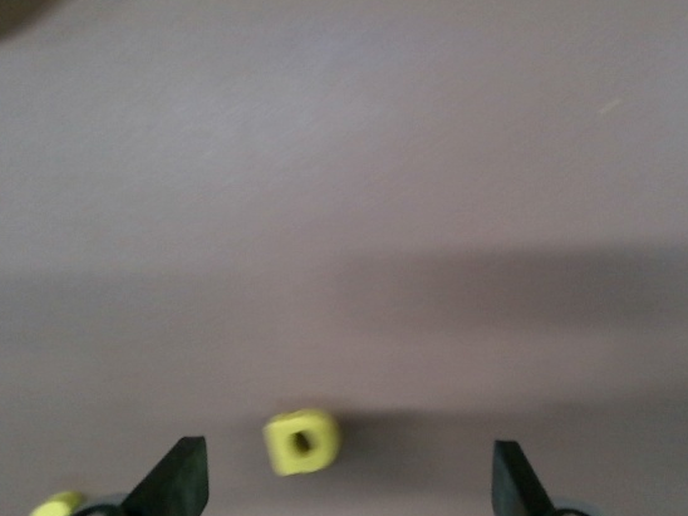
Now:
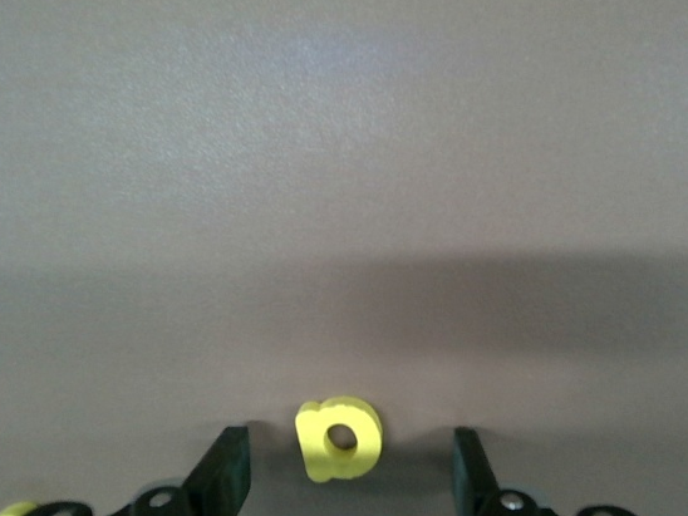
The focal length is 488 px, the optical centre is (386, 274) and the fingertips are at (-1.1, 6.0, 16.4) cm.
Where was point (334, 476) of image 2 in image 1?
[299, 470]
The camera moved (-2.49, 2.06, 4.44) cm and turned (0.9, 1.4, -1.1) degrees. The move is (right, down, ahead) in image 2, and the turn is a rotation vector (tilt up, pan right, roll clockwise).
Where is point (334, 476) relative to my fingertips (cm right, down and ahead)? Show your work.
In image 1: (299, 470)
Lens distortion: small
With the camera's turn undone = (299, 470) rotated by (-0.9, -1.4, 1.1) degrees = (282, 478)
Disparity in x = 282 - 334 = -52 px
Pixels from centre = 282 - 386 = -104 px
Depth = (focal length * move right - pixels from centre * move ahead) / disparity = (488 * (-2.49) - (-104) * 4.44) / (-52) = (-1215.12 - (-461.76)) / (-52) = -753.36 / (-52) = 14.5 cm
Right of the camera = (x - centre x) * depth / focal length = (334 - 386) * 14.5 / 488 = -1.5 cm
Down from the camera = (y - centre y) * depth / focal length = (476 - 274) * 14.5 / 488 = 6.0 cm
From the fingertips = (right, down, depth) - fingertips = (-1.5, 6.0, 14.5) - (-1.1, 6.0, 16.4) = (-0.4, 0.0, -1.9) cm
Between the fingers? yes
